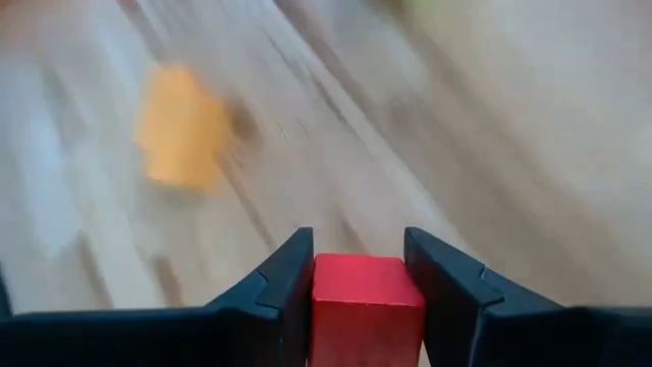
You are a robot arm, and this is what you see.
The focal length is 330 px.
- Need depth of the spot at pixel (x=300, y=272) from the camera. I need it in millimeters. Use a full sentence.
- The camera sees the spot at pixel (x=300, y=272) at a depth of 75 millimeters.
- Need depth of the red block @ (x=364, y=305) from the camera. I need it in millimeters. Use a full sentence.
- The camera sees the red block @ (x=364, y=305) at a depth of 76 millimeters.
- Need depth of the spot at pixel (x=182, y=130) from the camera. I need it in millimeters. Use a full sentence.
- The camera sees the spot at pixel (x=182, y=130) at a depth of 203 millimeters.
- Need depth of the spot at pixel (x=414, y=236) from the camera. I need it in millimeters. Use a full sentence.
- The camera sees the spot at pixel (x=414, y=236) at a depth of 97 millimeters.
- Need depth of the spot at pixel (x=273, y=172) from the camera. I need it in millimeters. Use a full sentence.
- The camera sees the spot at pixel (x=273, y=172) at a depth of 210 millimeters.
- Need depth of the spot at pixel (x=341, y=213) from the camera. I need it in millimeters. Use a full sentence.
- The camera sees the spot at pixel (x=341, y=213) at a depth of 192 millimeters.
